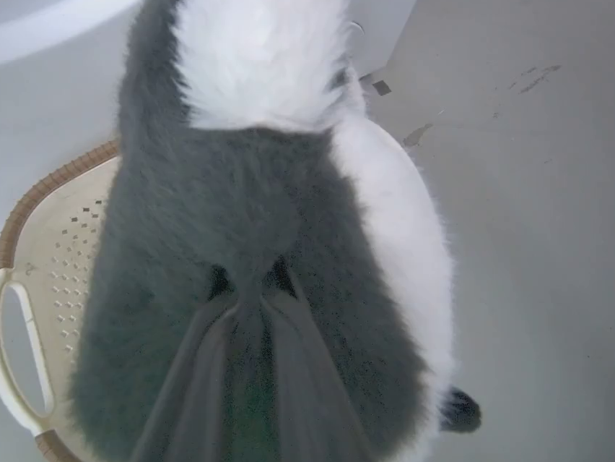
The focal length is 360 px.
**Checking: how far is pixel (x=50, y=120) from my camera right now? A rough figure will do. Tell me briefly.**
Close to 23 centimetres.

**Compare pixel (x=606, y=301) with pixel (x=404, y=60): which one is closer to the camera? Tell me briefly.**
Pixel (x=606, y=301) sits closer.

**Pixel (x=3, y=6) vs pixel (x=384, y=28), which is nearer the lens? Tell me briefly.**
pixel (x=3, y=6)

**how far away is pixel (x=507, y=358) from the camera in this shot
A rough figure will do. Tell me briefly.**
Roughly 40 centimetres.

**Estimate, in the real 3D scene, the distance from pixel (x=606, y=301) to pixel (x=3, y=6). A rough figure will do. Tell me briefly.**
It's about 60 centimetres.

**What is the depth value of pixel (x=542, y=110)? A rough figure will do. Tell me briefly.**
49 centimetres.

